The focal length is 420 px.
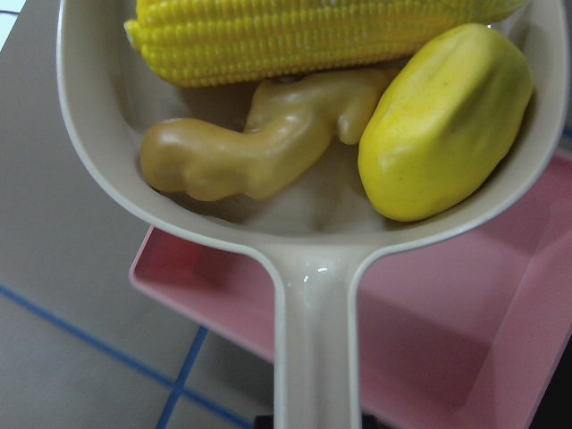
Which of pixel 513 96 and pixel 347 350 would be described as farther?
pixel 513 96

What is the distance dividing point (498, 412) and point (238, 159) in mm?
316

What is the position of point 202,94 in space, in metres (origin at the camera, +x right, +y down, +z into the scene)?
(-0.039, -0.058, 0.196)

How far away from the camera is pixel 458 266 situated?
39.9 cm

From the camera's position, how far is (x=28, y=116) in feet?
1.691

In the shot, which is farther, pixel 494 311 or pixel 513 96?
pixel 494 311

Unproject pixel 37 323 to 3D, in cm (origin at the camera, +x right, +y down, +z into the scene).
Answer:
(-28.5, 12.3, 47.4)

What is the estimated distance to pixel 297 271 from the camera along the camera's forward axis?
0.141 meters

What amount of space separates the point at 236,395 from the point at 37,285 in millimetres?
265

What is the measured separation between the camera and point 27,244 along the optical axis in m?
0.491

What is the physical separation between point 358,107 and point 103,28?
124 millimetres

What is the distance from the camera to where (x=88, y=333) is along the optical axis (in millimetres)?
461

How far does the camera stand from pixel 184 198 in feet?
0.610

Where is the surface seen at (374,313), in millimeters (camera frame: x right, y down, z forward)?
(87, 94, 407)

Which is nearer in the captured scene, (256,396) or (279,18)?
(279,18)

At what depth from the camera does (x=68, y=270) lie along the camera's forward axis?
0.476 meters

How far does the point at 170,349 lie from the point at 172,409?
0.061 meters

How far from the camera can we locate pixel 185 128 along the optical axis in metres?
0.175

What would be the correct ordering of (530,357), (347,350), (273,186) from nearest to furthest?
(347,350), (273,186), (530,357)

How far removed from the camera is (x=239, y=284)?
0.433 m

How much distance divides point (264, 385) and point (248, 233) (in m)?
0.301

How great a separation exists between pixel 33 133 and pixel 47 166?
49mm

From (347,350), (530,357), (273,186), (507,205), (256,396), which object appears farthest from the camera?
(256,396)
